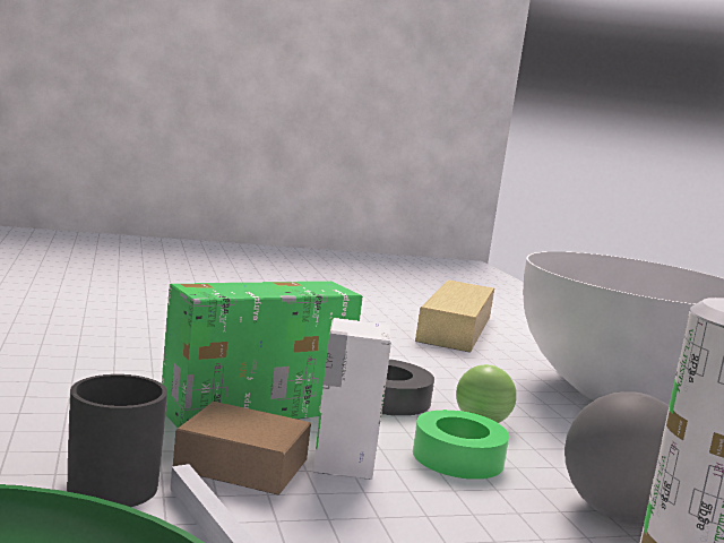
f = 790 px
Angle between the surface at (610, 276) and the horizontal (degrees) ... 85
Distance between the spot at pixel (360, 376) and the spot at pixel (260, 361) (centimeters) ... 8.1
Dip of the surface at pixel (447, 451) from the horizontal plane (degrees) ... 90
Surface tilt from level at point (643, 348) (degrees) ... 76
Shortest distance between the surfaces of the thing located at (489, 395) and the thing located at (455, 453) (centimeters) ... 1.7
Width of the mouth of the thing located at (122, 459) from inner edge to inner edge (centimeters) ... 3.9
